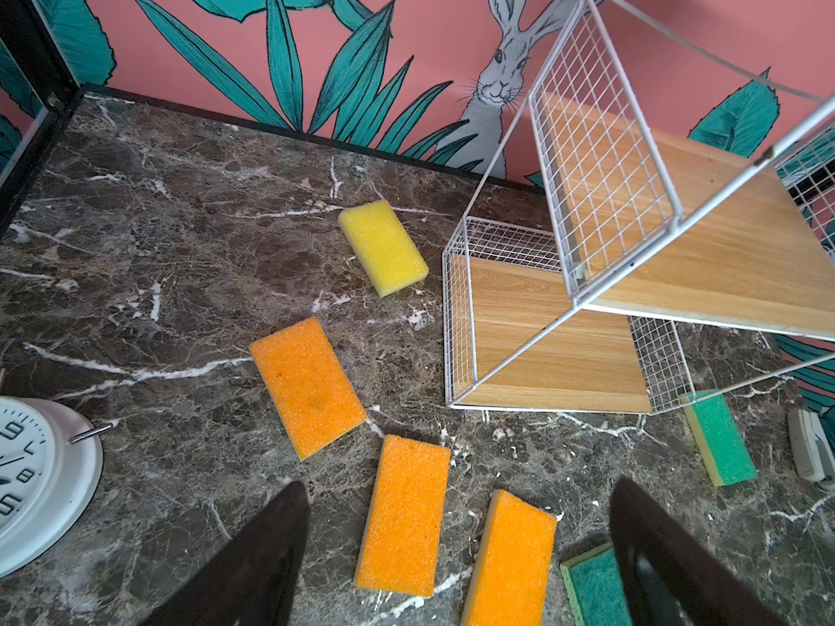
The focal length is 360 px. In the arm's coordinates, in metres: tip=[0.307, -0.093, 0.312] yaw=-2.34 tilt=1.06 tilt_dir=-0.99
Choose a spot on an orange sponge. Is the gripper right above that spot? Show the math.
Orange sponge: at (321, 411)
Going straight down, the gripper lands at: (340, 523)
Offset right in the picture: about -0.034 m
Offset up in the picture: about 0.087 m
Picture right, in the arm's axes = (cos(yaw), sin(yaw)) = (cos(-2.34), sin(-2.34)) = (-0.696, -0.718)
Picture up, in the arm's axes = (-sin(yaw), cos(yaw)) = (0.718, -0.696)
Move = offset right * picture right + offset up * picture up = -0.034 * (-0.696, -0.718) + 0.087 * (0.718, -0.696) = (0.086, -0.036) m
Target = tip + move = (0.307, -0.093) + (0.086, -0.036) = (0.393, -0.129) m
Length of the move = sqrt(0.086^2 + (-0.036)^2) = 0.093 m
Lined up (within 0.02 m)? 0.093 >= 0.02, so no
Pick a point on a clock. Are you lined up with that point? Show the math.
Clock: at (37, 501)
Going straight down, the gripper lands at: (340, 523)
Offset right in the picture: about -0.200 m
Offset up in the picture: about 0.010 m
Picture right, in the arm's axes = (cos(yaw), sin(yaw)) = (cos(-2.34), sin(-2.34)) = (-0.696, -0.718)
Picture up, in the arm's axes = (-sin(yaw), cos(yaw)) = (0.718, -0.696)
Move = offset right * picture right + offset up * picture up = -0.200 * (-0.696, -0.718) + 0.010 * (0.718, -0.696) = (0.146, 0.137) m
Target = tip + move = (0.307, -0.093) + (0.146, 0.137) = (0.453, 0.044) m
Length of the move = sqrt(0.146^2 + 0.137^2) = 0.200 m
Lined up (within 0.02 m)? 0.200 >= 0.02, so no
